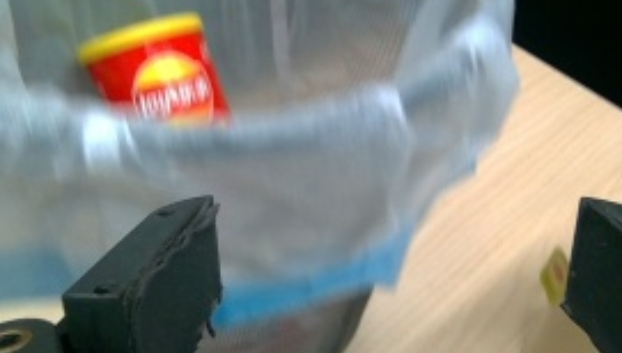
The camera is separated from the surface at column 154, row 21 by 30.6 cm.
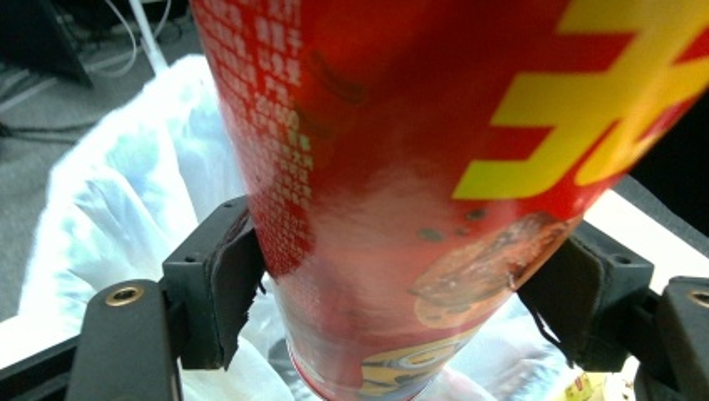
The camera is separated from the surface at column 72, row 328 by 12.9 cm.
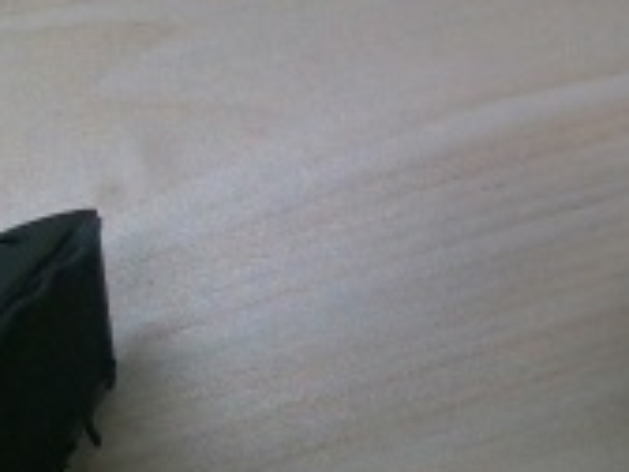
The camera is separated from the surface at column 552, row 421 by 9.9 cm.
